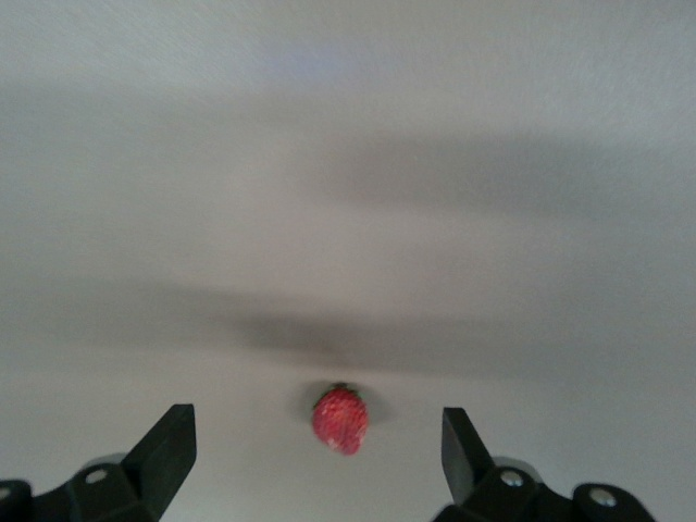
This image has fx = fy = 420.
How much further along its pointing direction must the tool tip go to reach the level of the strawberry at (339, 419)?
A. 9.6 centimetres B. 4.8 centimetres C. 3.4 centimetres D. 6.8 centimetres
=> B. 4.8 centimetres
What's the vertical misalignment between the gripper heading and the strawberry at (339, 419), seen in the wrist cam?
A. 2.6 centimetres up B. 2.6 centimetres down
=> B. 2.6 centimetres down
